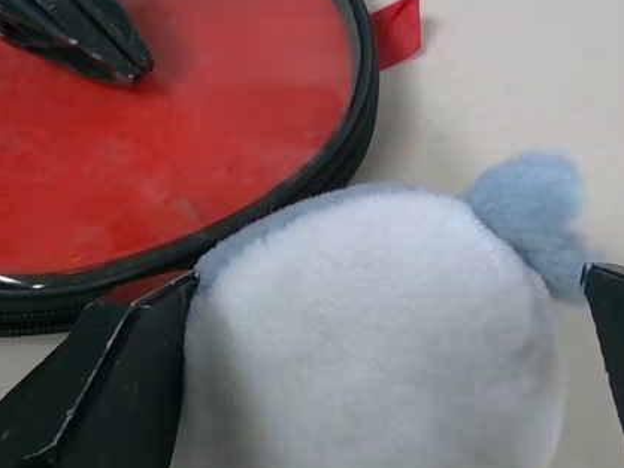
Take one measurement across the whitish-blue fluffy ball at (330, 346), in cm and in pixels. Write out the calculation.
Real size ≈ 6.1 cm
Edge pixels: (186, 322), (563, 386)
Size in the image = √((563 − 186)² + (386 − 322)²) = 382 px
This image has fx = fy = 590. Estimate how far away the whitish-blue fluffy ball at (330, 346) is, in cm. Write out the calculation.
Depth = focal length × real size / size in the image = 590 × 6.1 / 382 = 9.4 cm
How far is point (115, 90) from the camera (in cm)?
17.8
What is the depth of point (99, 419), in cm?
6.4
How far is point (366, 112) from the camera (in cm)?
17.5
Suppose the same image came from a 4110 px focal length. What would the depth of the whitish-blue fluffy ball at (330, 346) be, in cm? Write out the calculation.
Depth = focal length × real size / size in the image = 4110 × 6.1 / 382 = 65.6 cm
